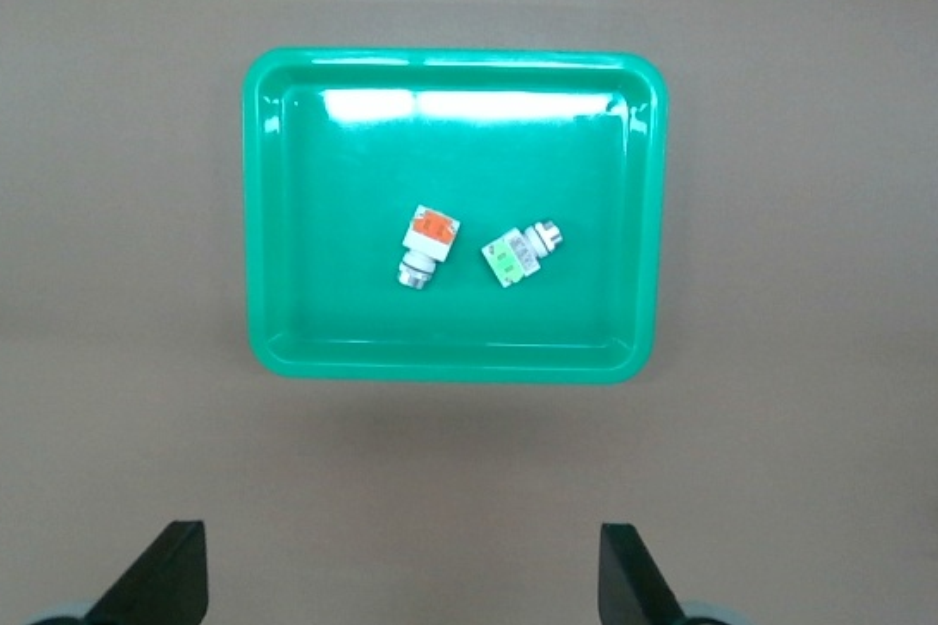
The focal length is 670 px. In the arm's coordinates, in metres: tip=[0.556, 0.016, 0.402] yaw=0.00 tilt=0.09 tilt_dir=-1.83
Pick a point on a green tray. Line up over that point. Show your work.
Green tray: pixel (505, 140)
Where the gripper would land: (446, 276)
Gap right in the image ≈ 0.050 m
Gap up in the image ≈ 0.112 m
Image right, in the arm's axes = (cos(yaw), sin(yaw)) = (cos(0.00), sin(0.00)) = (1.000, 0.000)
Image up, in the arm's axes = (-sin(yaw), cos(yaw)) = (0.000, 1.000)
Move = gap right · image right + gap up · image up = 0.050 · (1.000, 0.000) + 0.112 · (0.000, 1.000) = (0.050, 0.112) m
Goal = tip + move = (0.556, 0.016) + (0.050, 0.112) = (0.606, 0.128) m
Distance to move = √(0.050² + 0.112²) = 0.123 m
Lined up to begin with (within 0.02 m)? 0.123 ≥ 0.02, so no
